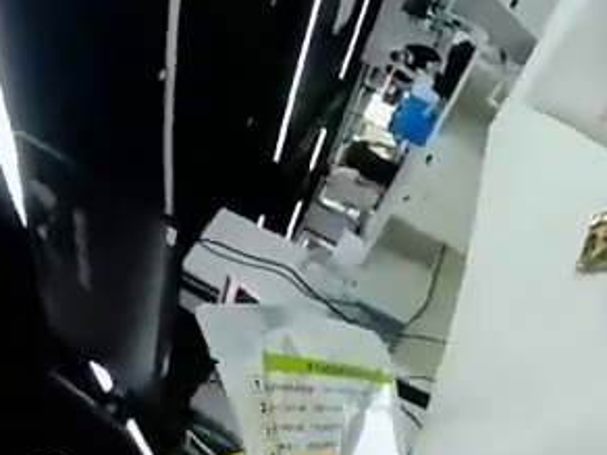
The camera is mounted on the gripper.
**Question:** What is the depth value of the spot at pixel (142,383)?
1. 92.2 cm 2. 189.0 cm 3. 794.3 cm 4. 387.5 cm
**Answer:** 1

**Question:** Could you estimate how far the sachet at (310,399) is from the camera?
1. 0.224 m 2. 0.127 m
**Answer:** 2

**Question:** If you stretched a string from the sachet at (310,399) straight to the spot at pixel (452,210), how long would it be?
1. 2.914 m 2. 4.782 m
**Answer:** 1

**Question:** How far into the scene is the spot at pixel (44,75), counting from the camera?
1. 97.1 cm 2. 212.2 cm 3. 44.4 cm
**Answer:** 2

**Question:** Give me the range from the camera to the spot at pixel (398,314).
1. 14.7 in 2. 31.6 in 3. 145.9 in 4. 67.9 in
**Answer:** 3

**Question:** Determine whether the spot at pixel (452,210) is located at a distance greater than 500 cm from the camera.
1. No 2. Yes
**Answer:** 1

